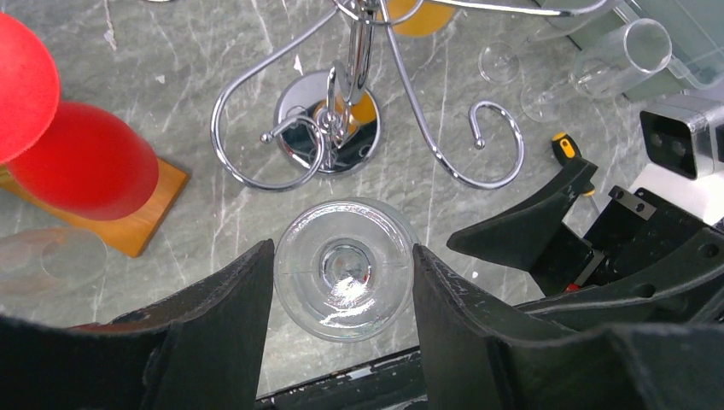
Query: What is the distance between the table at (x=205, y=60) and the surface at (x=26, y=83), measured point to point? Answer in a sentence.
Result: They're about 14.2 inches apart.
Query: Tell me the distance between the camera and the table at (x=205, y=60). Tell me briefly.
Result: Somewhere near 19.1 inches.
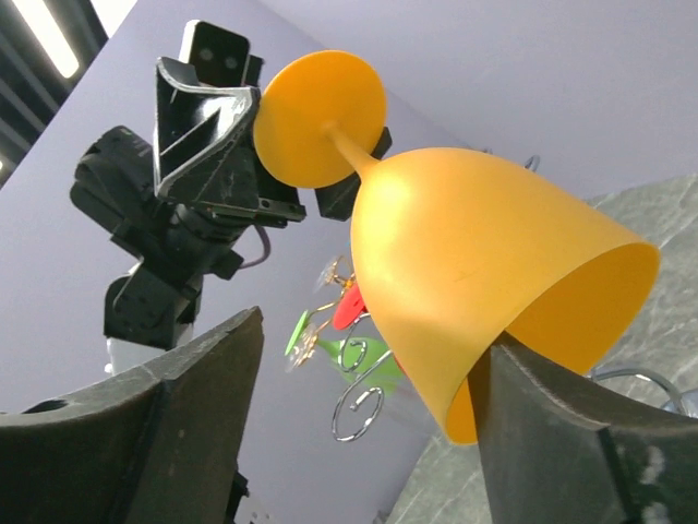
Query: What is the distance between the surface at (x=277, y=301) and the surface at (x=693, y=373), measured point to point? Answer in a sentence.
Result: They're about 25.3 inches apart.
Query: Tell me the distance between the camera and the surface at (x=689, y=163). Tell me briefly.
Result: Somewhere near 24.8 inches.
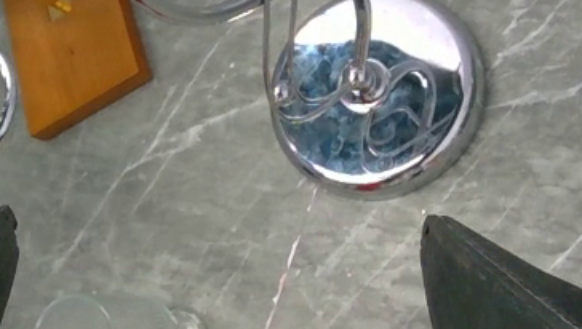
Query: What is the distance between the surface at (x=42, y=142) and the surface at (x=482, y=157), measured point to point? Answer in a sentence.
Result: They're about 14.7 inches apart.
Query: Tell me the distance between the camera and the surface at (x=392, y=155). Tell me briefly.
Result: Somewhere near 17.8 inches.
